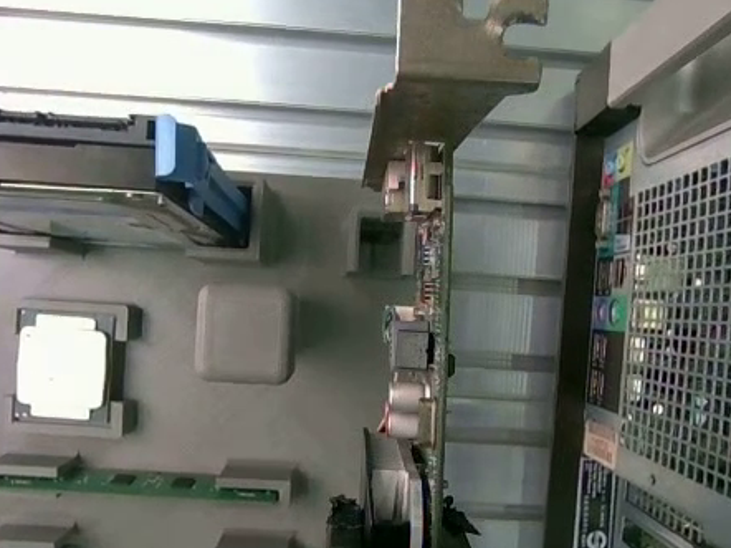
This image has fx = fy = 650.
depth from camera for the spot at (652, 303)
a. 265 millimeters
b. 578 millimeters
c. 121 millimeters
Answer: a.
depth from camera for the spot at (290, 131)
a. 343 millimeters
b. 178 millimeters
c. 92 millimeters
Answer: a.
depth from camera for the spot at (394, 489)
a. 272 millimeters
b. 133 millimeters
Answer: b.
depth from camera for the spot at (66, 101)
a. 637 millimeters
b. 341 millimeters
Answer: b.
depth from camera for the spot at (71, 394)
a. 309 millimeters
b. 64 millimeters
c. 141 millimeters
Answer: a.
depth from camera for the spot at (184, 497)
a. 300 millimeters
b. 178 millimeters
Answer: a.
